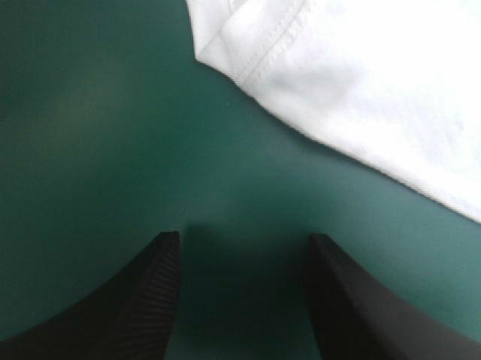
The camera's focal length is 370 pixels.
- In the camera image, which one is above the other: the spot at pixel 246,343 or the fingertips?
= the fingertips
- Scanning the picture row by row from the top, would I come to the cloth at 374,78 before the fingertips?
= yes
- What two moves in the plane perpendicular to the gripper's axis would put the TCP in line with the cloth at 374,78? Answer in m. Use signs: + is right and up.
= +0.038, +0.058
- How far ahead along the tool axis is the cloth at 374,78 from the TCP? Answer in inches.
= 0.3
